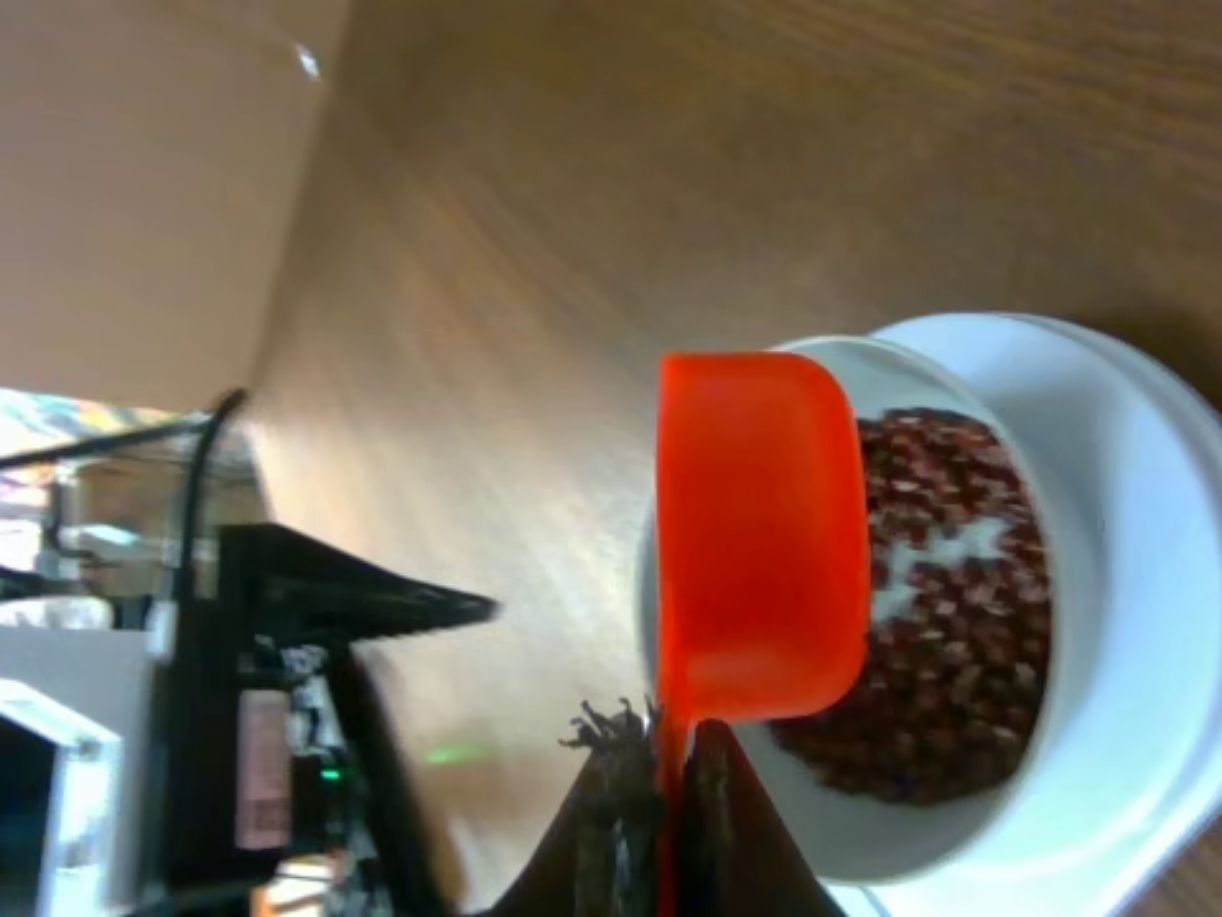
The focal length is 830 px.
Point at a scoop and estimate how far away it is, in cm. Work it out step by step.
Position in the image: (759, 485)
Opposite edges: (763, 352), (763, 717)
Size in the image = 717 − 352 = 365 px
Real size ≈ 4.7 cm
Depth = focal length × real size ÷ size in the image = 830 × 4.7 ÷ 365 = 10.7 cm
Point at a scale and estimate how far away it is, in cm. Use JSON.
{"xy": [1162, 739], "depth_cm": 17.2}
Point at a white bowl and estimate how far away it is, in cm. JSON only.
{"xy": [874, 841], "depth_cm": 18.9}
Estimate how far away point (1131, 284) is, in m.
0.223
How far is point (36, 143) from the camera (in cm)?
72.0
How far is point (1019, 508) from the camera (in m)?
0.195
